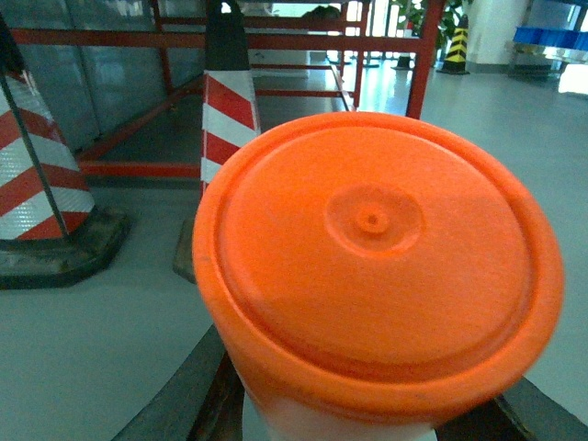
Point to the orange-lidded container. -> column 377, row 258
